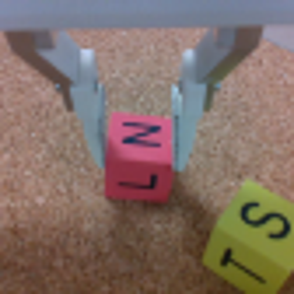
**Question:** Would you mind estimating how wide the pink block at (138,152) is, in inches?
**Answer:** About 1.2in.

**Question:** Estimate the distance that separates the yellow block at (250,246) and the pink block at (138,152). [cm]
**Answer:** 6.8cm or so.

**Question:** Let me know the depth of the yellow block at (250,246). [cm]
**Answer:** Roughly 15.3cm from the viewpoint.

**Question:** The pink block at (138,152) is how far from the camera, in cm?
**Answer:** Estimated at 18.3cm.

